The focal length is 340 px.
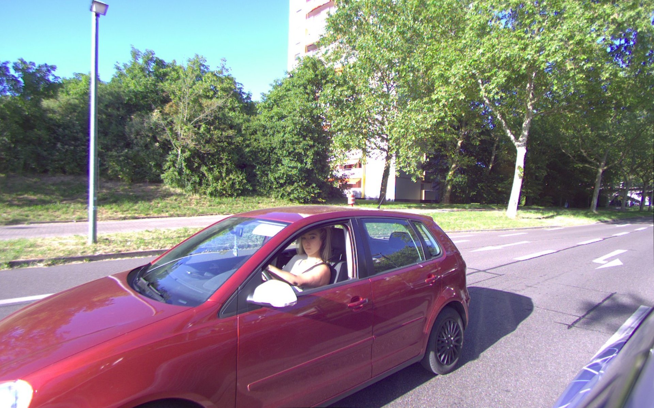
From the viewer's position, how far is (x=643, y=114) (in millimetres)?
29679

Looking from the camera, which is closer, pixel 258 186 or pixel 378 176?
pixel 258 186

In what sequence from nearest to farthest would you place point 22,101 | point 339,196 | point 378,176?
1. point 22,101
2. point 339,196
3. point 378,176

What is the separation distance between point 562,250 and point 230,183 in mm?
16597

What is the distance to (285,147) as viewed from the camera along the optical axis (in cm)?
2228

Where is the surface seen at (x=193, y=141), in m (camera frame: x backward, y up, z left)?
(-18.90, 3.14, 7.23)

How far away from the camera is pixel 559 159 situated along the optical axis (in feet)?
153

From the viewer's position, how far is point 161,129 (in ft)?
68.3

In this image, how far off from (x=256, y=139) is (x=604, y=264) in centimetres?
1880

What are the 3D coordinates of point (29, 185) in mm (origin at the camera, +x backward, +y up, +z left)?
(-16136, 656, 13972)

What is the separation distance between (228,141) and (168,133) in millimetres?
3748

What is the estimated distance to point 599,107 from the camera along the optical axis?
2162 cm

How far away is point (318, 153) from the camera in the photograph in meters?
24.0

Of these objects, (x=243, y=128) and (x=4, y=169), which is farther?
(x=243, y=128)

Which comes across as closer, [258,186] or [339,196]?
[258,186]

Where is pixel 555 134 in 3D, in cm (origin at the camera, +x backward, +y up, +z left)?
(-4054, 762, -2788)

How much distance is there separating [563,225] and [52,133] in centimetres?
2987

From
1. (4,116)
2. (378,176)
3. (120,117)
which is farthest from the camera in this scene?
(378,176)

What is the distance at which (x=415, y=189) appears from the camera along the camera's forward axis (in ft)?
159

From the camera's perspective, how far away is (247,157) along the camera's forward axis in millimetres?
21829

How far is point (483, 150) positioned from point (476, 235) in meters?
28.1

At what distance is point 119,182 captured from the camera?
721 inches

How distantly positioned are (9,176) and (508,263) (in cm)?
2174
